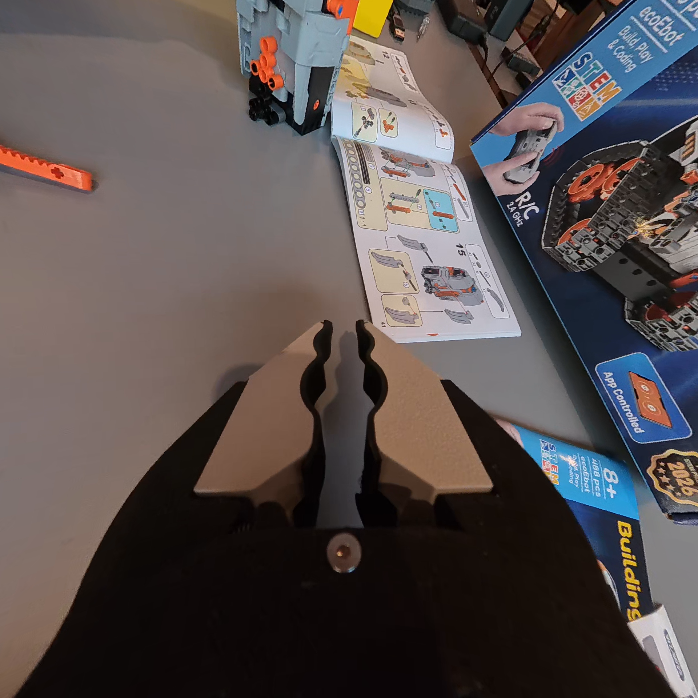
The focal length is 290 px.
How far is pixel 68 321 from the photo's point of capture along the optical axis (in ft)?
0.43

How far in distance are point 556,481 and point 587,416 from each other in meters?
0.07

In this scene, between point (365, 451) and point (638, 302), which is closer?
point (365, 451)

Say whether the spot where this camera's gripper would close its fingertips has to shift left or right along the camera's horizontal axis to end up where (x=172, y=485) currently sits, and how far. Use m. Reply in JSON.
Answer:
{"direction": "left", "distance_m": 0.038}

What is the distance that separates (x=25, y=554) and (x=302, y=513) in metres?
0.10

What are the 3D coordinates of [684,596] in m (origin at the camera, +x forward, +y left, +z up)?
(0.185, -0.212, -0.156)

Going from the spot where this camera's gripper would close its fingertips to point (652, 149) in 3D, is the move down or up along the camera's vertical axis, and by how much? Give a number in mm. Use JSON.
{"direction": "up", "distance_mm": 113}

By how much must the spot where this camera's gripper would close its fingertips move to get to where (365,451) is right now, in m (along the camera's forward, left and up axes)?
(-0.001, -0.010, -0.067)

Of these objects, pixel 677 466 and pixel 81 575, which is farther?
pixel 677 466

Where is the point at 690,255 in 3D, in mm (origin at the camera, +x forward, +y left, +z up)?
(170, -199, 55)

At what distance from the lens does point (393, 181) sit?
0.24 m

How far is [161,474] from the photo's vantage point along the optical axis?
6.7 cm

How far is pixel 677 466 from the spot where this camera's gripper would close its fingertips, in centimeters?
21.0

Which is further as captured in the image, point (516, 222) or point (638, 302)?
point (516, 222)

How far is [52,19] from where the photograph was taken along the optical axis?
19.4 centimetres

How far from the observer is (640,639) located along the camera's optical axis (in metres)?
0.16

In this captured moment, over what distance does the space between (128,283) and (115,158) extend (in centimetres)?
8.6

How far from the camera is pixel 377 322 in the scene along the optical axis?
0.19 meters

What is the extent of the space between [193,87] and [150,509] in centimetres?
28.1

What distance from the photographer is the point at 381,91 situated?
0.931ft

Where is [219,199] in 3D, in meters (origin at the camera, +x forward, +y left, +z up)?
(0.184, 0.081, 0.094)

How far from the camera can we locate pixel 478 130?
34.1 cm

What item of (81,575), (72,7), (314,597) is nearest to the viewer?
(314,597)

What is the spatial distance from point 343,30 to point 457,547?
26.7cm

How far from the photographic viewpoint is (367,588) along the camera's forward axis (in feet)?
0.15

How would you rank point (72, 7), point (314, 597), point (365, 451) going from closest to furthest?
point (314, 597), point (365, 451), point (72, 7)

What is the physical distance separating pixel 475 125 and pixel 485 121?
2.9 cm
